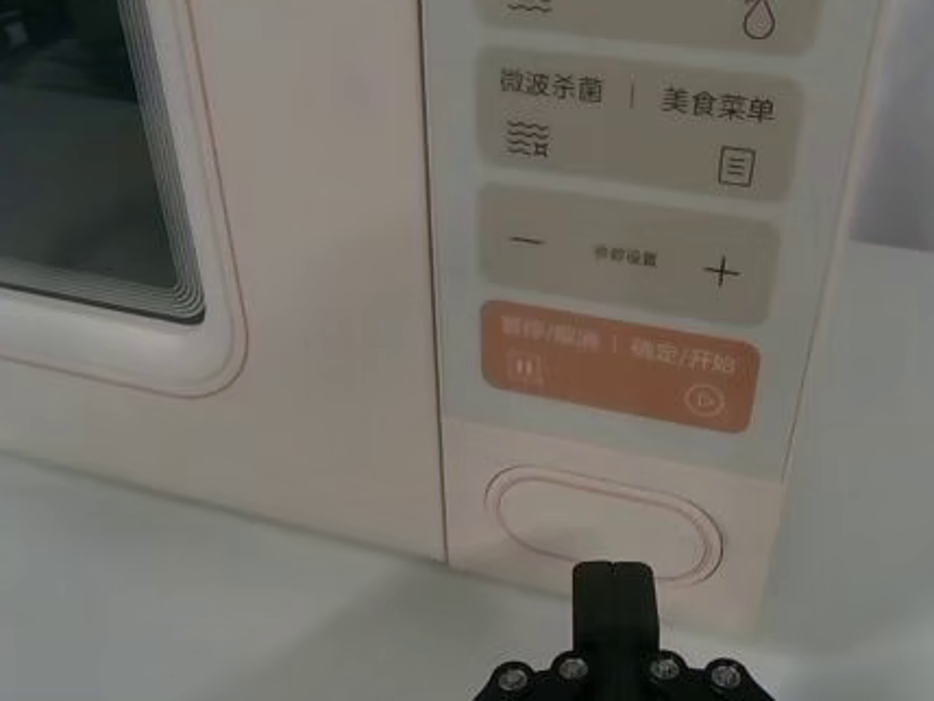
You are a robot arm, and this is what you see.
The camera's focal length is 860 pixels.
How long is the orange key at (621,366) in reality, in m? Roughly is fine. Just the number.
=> 0.06
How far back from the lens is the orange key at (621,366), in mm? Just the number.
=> 180
